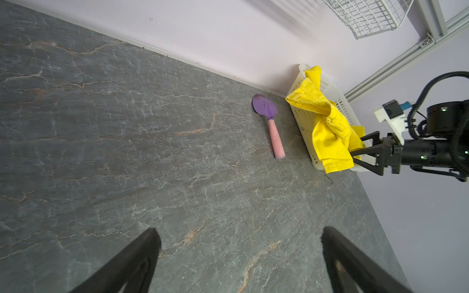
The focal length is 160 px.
[request] Does the left half of the photo contain more or less of the yellow cloth @ (336, 138) than the right half?
[reply] less
[request] To get the yellow cloth @ (336, 138) out of the picture by the shortest sideways route, do I slide it right or left?
[reply] right
